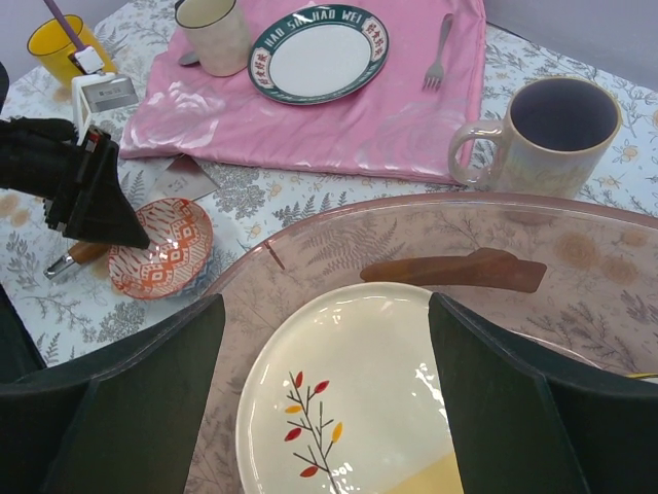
[request] Is the wooden handle seen at (491, 268) still farther away than 20 cm along the line the tool tip is pointing? (yes/no)
[reply] no
[request] The small leaf motif seen at (295, 432): nearer than 7.9 cm to the end effector's fingertips? (yes/no)
[reply] no
[request] Straight-line distance, gripper fingertips to the small patterned bowl seen at (151, 273) (centimeters)?
[reply] 34.5 cm
[request] How far left or right of the fingertips is the wooden handle seen at (491, 268) (centimeters)?
[reply] 12.8 cm right
